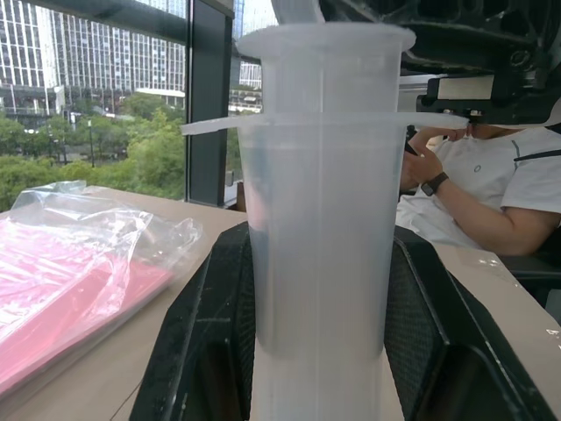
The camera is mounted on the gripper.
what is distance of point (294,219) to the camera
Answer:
Estimated at 7.1 cm.
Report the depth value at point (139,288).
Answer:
Depth: 32.3 cm.
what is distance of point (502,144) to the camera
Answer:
I'd estimate 86.9 cm.
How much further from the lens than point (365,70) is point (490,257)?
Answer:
Roughly 50.3 cm farther from the camera.
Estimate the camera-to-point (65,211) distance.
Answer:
Depth: 41.5 cm.
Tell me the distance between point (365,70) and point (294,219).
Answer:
My estimate is 3.2 cm.
